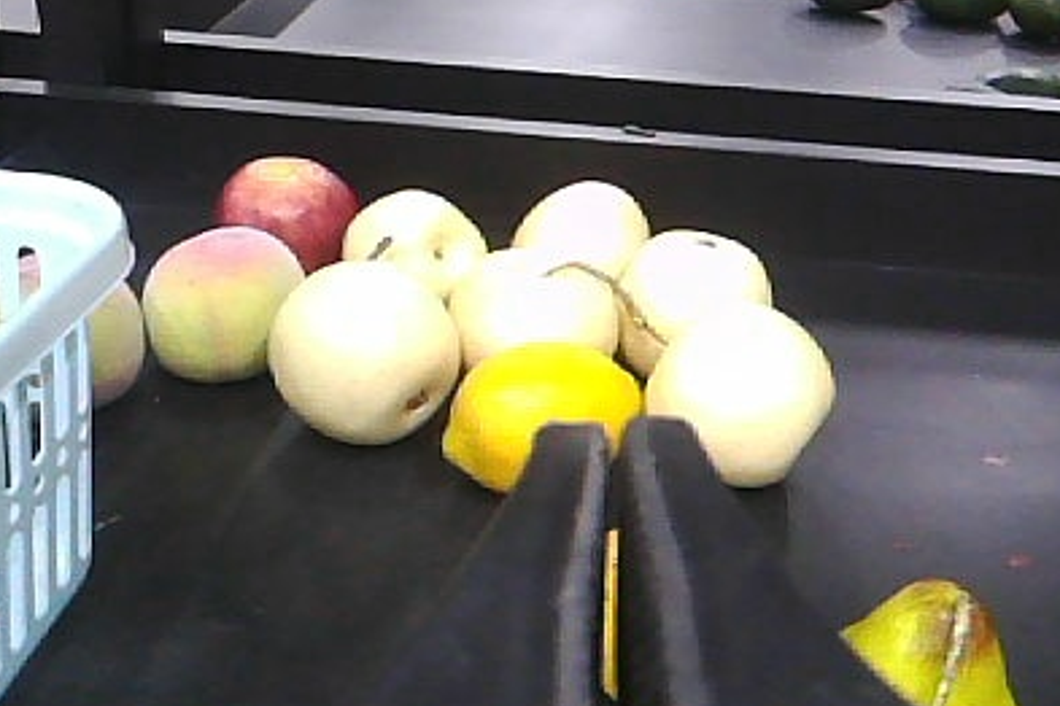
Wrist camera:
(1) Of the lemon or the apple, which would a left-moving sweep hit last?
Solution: the apple
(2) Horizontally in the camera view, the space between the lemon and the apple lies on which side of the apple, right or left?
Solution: right
